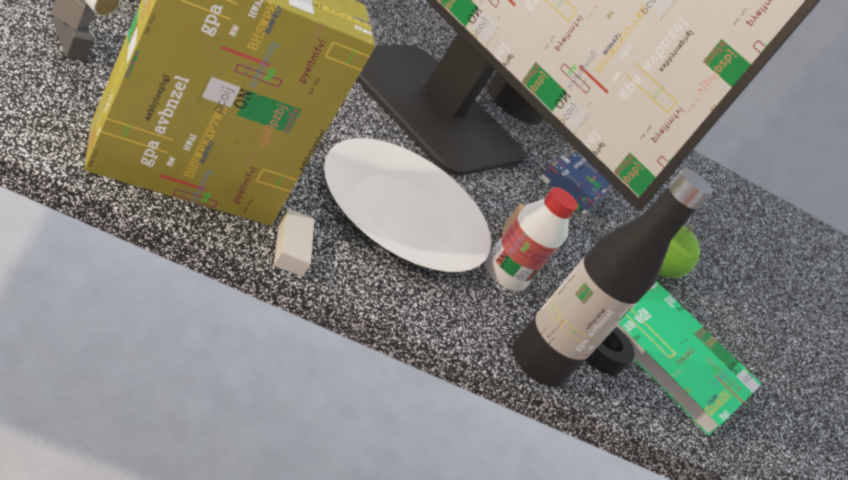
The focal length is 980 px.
(1) For the box at (227, 98) and the book at (686, 359), which is farther from the camera?
Solution: the book
(2) Please report the distance between the lens and the surface at (289, 113).
Solution: 781 mm
(3) What's the depth to the bottle at (531, 240)?
Solution: 946 mm
(4) Given the block at (294, 242) and the surface at (523, 180), return the one closer to the camera.
Solution: the block at (294, 242)
(5) What's the z-distance of the surface at (236, 174) from the camera?
Solution: 813 mm
